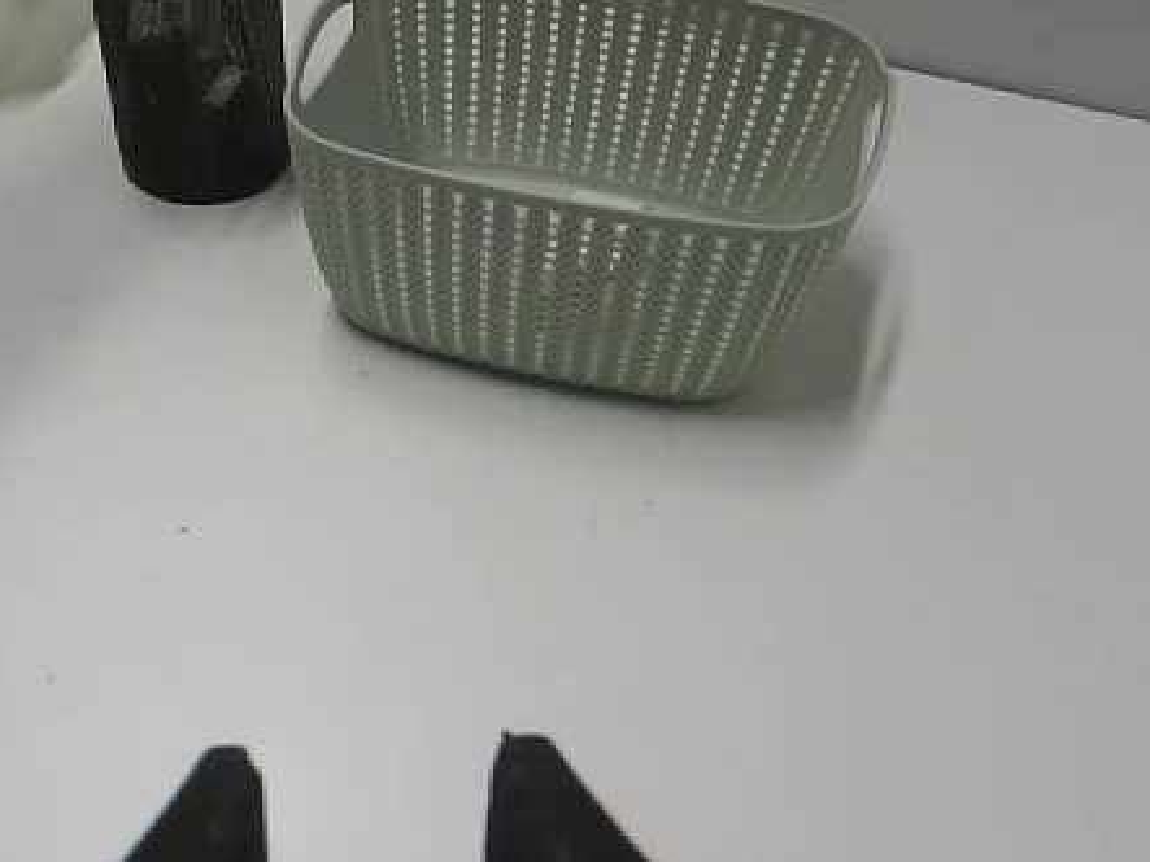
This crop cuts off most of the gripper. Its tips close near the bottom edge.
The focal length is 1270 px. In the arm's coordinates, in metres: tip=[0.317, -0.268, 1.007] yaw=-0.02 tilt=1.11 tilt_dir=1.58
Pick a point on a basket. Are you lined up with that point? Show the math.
Basket: at (593, 258)
Where the gripper would land if lowered straight down: below the picture
Offset right in the picture ≈ 0.067 m
Offset up in the picture ≈ 0.291 m
Picture right, in the arm's axes = (cos(yaw), sin(yaw)) = (cos(-0.02), sin(-0.02)) = (1.000, -0.020)
Picture up, in the arm's axes = (-sin(yaw), cos(yaw)) = (0.020, 1.000)
Move = offset right × picture right + offset up × picture up = 0.067 × (1.000, -0.020) + 0.291 × (0.020, 1.000) = (0.073, 0.290) m
Goal = tip + move = (0.317, -0.268) + (0.073, 0.290) = (0.390, 0.022) m
Distance to move = √(0.073² + 0.290²) = 0.299 m
Lined up (within 0.02 m)? 0.299 ≥ 0.02, so no
